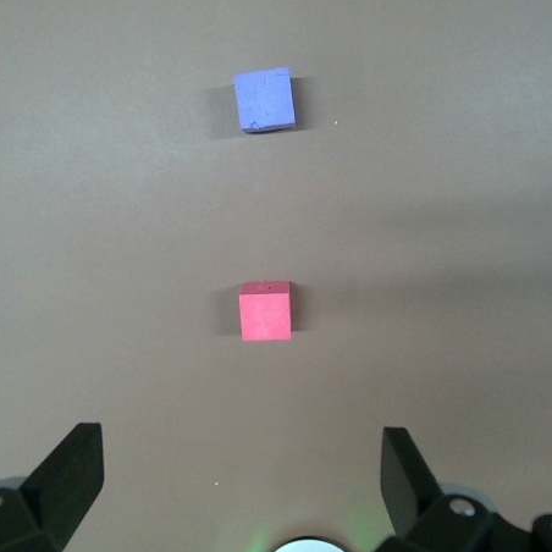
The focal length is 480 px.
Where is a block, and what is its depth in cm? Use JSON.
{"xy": [264, 95], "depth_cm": 51.8}
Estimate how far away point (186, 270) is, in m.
0.627
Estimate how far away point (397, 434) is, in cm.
14.4
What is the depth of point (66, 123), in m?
0.590
